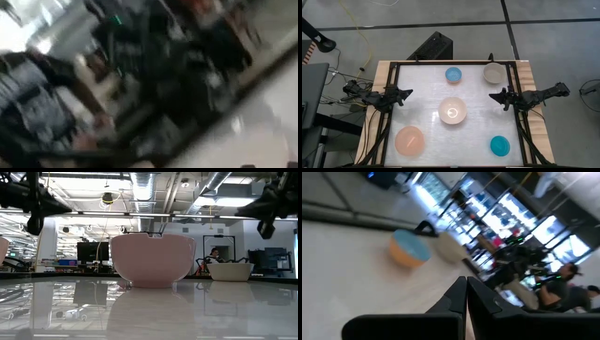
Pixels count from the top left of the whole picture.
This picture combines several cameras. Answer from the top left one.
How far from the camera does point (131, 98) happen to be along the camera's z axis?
1379 millimetres

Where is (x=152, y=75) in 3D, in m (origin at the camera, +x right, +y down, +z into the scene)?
(0.010, -0.015, 0.685)

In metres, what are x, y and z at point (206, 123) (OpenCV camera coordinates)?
(0.132, 0.090, 0.766)

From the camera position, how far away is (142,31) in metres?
0.659

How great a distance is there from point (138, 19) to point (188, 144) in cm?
30.5

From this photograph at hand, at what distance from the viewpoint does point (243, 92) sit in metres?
0.809

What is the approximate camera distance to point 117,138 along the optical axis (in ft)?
4.005

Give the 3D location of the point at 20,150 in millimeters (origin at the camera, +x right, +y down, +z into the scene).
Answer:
(-268, 144, 770)

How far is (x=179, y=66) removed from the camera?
2.222 ft

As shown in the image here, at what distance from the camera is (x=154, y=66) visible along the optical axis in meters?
0.668

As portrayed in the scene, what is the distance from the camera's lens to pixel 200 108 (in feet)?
2.463

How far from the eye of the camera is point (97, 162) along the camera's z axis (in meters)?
0.805

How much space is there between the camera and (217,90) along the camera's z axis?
0.789 meters
